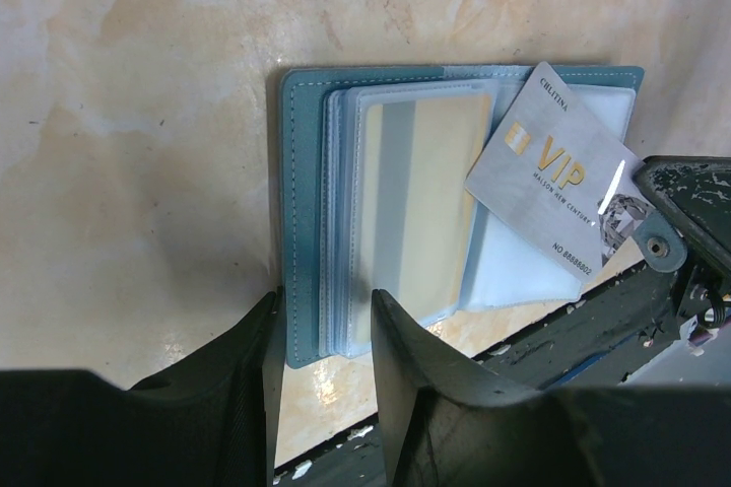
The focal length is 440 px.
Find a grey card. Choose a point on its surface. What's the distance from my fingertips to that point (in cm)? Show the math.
Where the fingertips would meet: pixel (327, 300), depth ≈ 14.9 cm
Grey card: pixel (554, 167), depth ≈ 17.0 cm
Ahead = object depth - fingertip depth = 17.0 - 14.9 = 2.1 cm
Right of the fingertips ≈ 8.9 cm
Down from the fingertips ≈ -4.9 cm
Total distance = √(ahead² + right² + down²) = √(2.1² + 8.9² + (-4.9)²) = 10.4 cm
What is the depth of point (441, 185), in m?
0.152
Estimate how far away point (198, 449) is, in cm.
5.2
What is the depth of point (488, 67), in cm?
15.1
